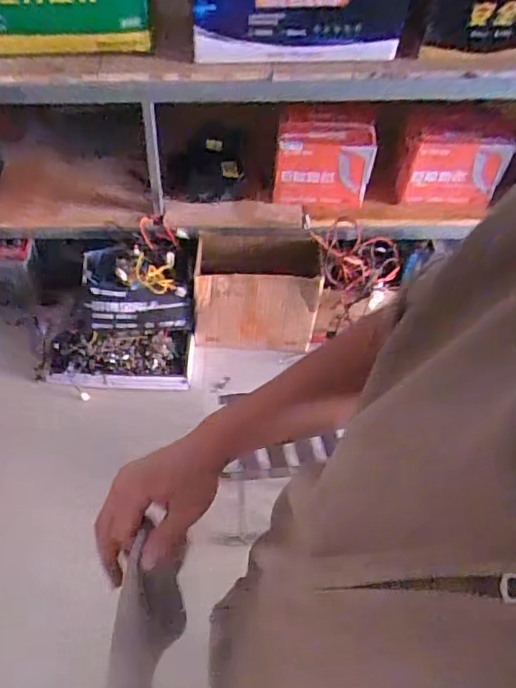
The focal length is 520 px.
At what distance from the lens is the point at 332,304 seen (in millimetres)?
1890

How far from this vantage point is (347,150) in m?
1.79

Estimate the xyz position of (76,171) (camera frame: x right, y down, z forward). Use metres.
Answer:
(-0.700, -0.613, 2.069)

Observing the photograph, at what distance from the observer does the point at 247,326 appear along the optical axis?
1997 millimetres

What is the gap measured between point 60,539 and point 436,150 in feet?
6.18

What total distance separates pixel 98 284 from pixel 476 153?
1.22 metres

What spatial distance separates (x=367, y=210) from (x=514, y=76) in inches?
18.39

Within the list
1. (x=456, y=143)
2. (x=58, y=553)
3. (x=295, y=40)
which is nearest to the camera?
(x=295, y=40)

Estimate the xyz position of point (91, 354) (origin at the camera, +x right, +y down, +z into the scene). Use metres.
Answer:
(-0.616, 0.053, 1.868)

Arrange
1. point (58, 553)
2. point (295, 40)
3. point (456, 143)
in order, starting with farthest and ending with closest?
point (58, 553)
point (456, 143)
point (295, 40)

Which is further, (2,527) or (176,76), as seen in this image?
(2,527)

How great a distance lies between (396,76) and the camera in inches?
61.69

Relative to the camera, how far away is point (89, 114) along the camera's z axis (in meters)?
1.85

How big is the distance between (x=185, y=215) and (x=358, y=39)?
0.71m

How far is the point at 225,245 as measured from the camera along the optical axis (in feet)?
6.27

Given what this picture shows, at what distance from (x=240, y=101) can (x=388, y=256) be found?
672 millimetres

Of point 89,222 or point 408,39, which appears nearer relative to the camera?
point 408,39

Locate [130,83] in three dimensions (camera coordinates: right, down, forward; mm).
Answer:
(-366, -677, 1577)

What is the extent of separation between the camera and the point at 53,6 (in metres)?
1.55

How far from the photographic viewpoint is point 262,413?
47.1 centimetres

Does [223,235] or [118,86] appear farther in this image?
[223,235]

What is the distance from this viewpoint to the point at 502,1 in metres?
1.44

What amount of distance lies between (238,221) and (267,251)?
0.494 feet
